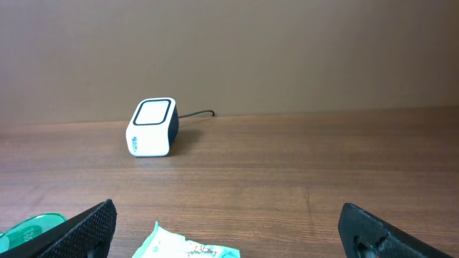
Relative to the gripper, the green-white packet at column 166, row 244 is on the left.
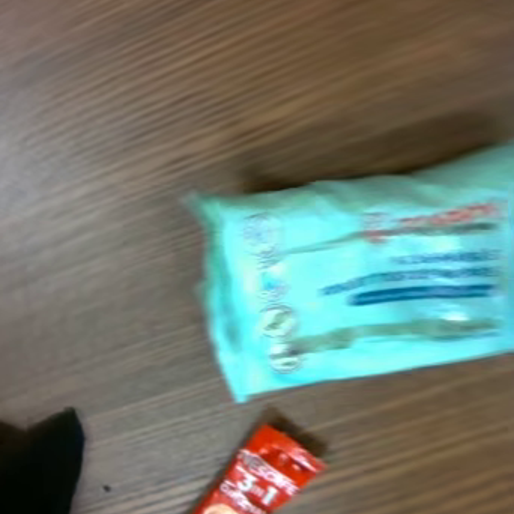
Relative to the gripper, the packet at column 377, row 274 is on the right.
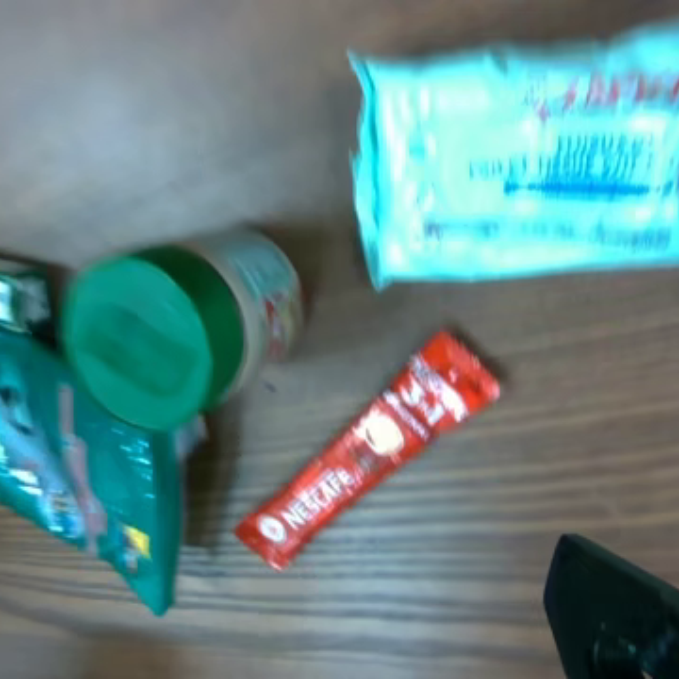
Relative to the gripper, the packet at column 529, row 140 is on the right.
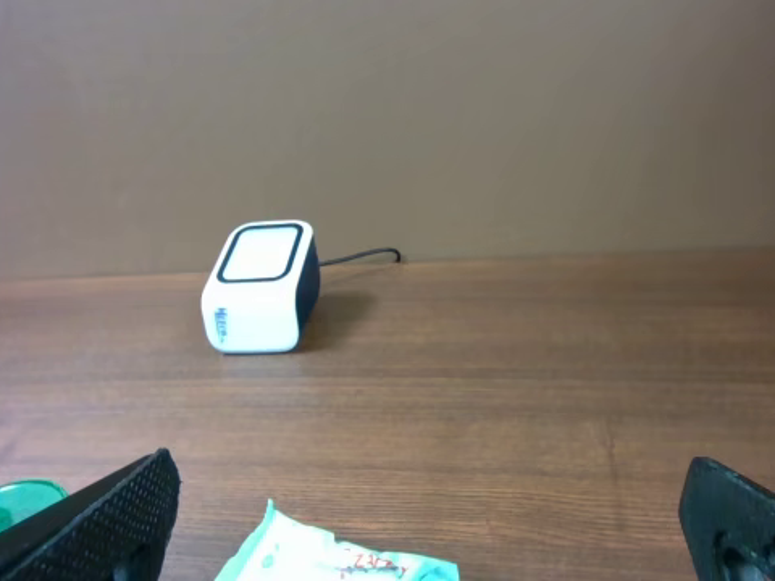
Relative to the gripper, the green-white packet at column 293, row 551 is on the left.
